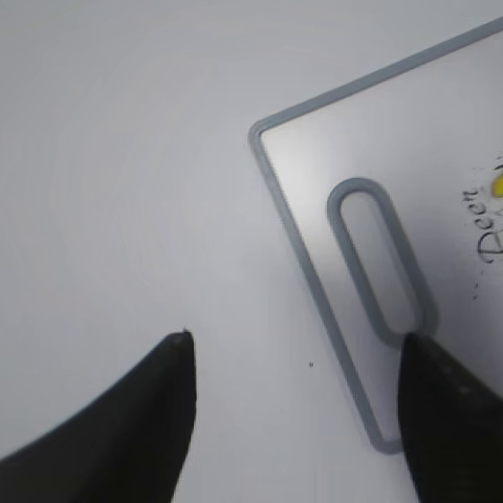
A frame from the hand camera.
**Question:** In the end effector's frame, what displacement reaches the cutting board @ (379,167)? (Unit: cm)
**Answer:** right by 5.3 centimeters / up by 0.2 centimeters / forward by 20.8 centimeters

